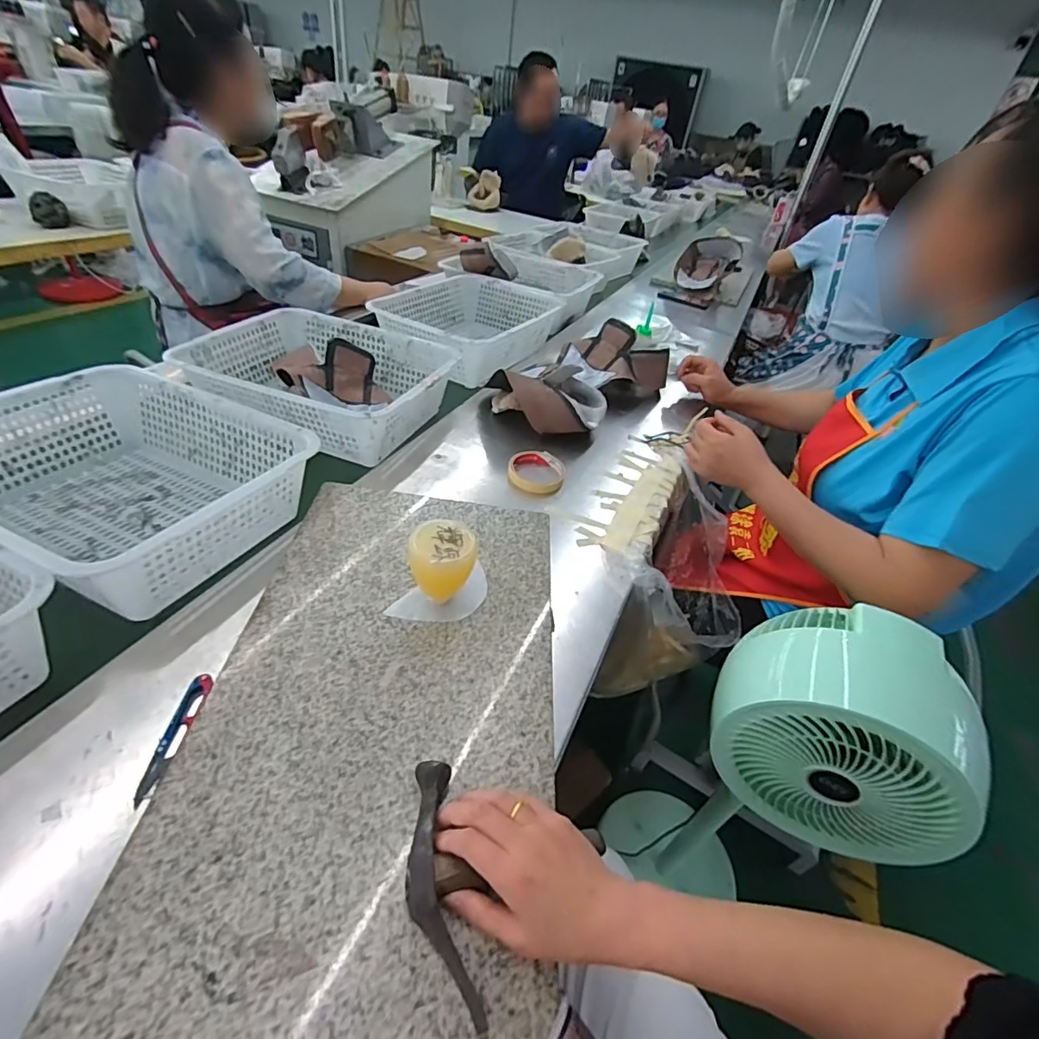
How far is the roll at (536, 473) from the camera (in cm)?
78.9
